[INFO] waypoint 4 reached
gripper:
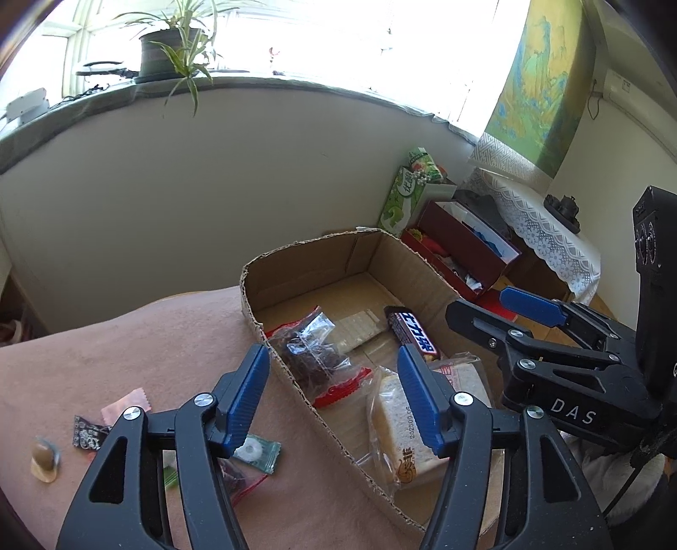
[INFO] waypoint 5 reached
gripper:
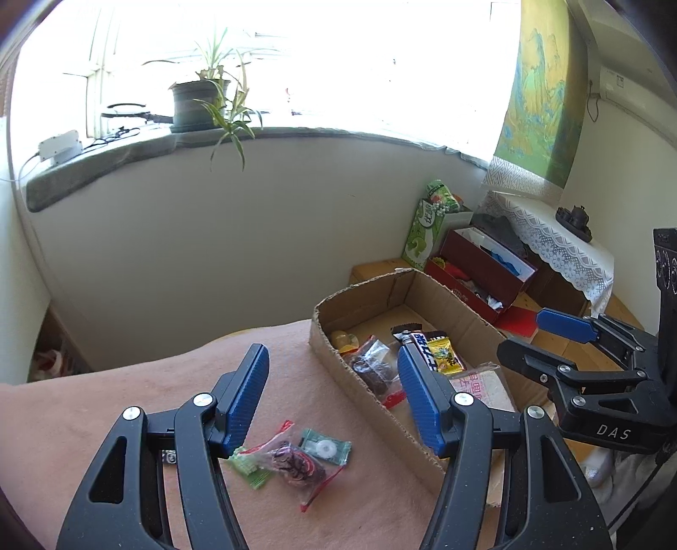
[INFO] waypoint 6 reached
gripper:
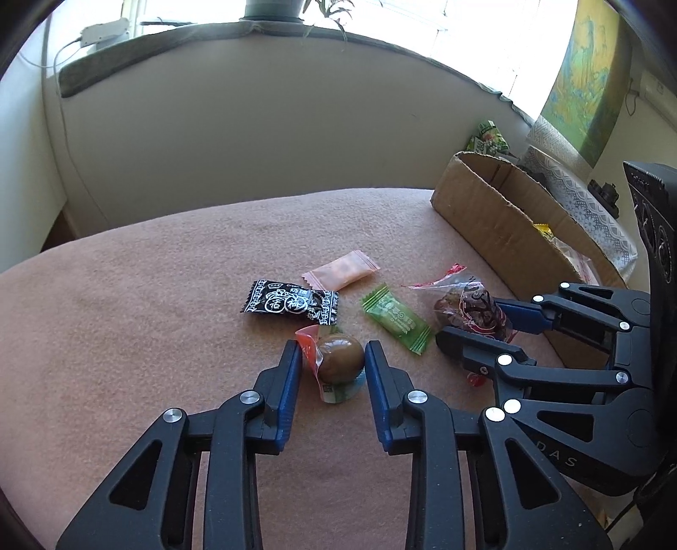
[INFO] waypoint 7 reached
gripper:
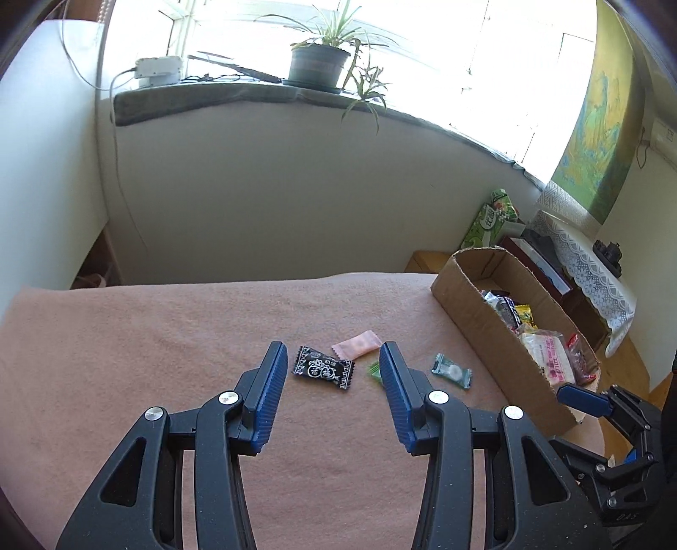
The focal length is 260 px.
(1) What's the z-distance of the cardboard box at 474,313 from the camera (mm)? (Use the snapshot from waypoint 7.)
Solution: The camera is separated from the cardboard box at 474,313 by 257 mm.
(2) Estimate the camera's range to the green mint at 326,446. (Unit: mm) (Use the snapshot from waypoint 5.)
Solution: Along the camera's viewing axis, the green mint at 326,446 is 199 mm out.
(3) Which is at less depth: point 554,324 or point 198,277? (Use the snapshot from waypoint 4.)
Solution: When point 554,324 and point 198,277 are compared by distance to the camera, the closer is point 554,324.
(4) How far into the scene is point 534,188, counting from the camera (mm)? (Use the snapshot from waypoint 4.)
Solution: The distance between the camera and point 534,188 comes out to 1286 mm.
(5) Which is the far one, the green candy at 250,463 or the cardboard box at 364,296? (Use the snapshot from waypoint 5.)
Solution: Depth comparison of the green candy at 250,463 and the cardboard box at 364,296: the farther is the cardboard box.
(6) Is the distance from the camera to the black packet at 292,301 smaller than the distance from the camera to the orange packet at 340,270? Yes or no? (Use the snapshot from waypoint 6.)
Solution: Yes
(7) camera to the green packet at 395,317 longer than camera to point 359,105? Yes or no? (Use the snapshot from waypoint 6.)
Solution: No
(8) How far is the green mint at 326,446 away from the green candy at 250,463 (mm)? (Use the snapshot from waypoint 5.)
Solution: The 3D distance between the green mint at 326,446 and the green candy at 250,463 comes to 70 mm.
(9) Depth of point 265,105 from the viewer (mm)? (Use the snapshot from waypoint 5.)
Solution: Point 265,105 has a depth from the camera of 1022 mm.
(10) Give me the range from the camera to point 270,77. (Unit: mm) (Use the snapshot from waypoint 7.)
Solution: The distance between the camera and point 270,77 comes out to 643 mm.
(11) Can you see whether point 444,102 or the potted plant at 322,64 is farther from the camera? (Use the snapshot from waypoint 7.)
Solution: Given point 444,102 and the potted plant at 322,64, the farther one from the lens is point 444,102.
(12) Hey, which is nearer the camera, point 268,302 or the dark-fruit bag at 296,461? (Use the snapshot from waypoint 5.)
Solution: In the comparison between point 268,302 and the dark-fruit bag at 296,461, the closer to the camera is the dark-fruit bag at 296,461.
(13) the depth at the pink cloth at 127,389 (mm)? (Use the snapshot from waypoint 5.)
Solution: The distance between the camera and the pink cloth at 127,389 comes out to 198 mm.
